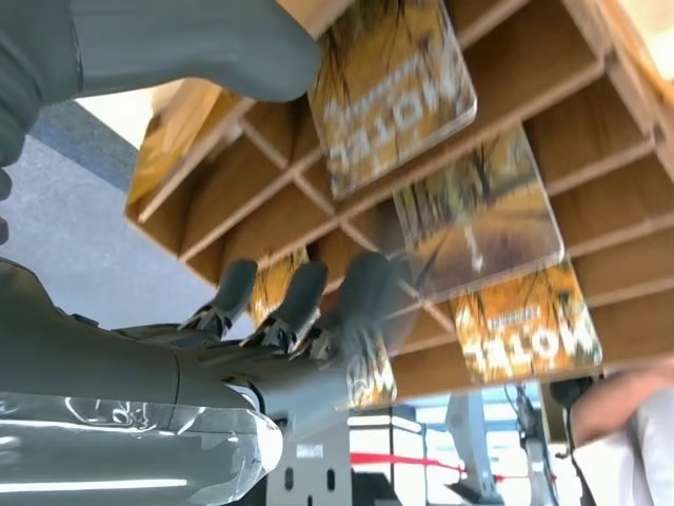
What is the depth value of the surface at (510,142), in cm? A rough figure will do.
I'd estimate 16 cm.

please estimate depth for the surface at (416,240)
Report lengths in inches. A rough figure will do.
It's roughly 7 in from the lens.

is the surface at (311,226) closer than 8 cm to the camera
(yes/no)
No

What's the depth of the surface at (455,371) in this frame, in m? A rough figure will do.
The depth is 0.25 m.

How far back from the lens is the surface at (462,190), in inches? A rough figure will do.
It's 7 in away.

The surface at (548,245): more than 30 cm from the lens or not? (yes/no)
No

